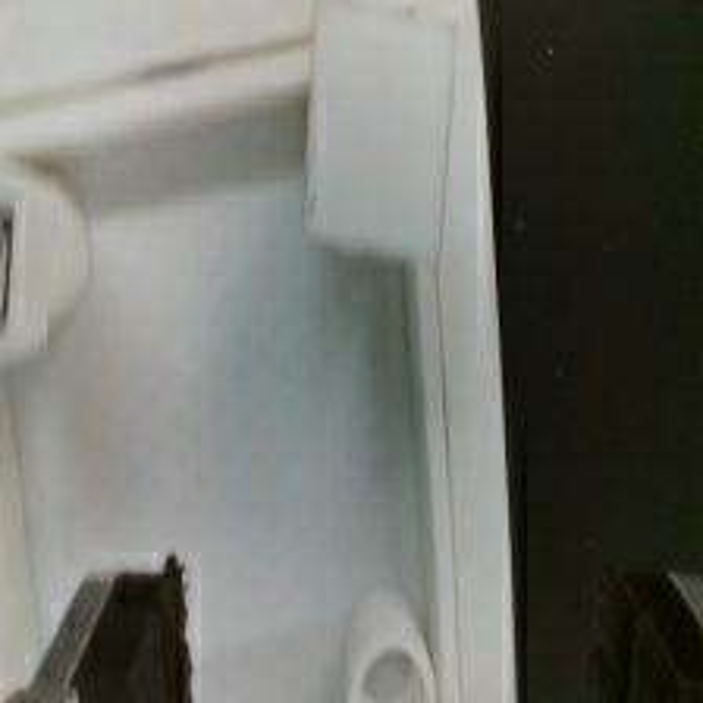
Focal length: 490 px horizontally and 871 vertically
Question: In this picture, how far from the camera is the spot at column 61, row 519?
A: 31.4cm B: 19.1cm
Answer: B

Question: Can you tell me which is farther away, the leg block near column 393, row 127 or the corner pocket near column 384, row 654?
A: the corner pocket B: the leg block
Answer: A

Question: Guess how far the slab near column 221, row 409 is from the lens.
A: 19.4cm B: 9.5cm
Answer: A

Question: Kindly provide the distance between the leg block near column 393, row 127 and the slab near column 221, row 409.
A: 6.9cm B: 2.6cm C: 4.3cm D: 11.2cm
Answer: D

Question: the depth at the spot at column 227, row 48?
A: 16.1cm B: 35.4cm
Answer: A

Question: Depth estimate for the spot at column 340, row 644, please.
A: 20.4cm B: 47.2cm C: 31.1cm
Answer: A

